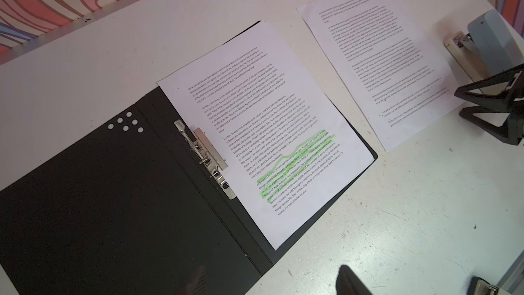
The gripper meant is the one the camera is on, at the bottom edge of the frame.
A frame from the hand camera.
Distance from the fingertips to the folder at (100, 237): 28.7 cm.
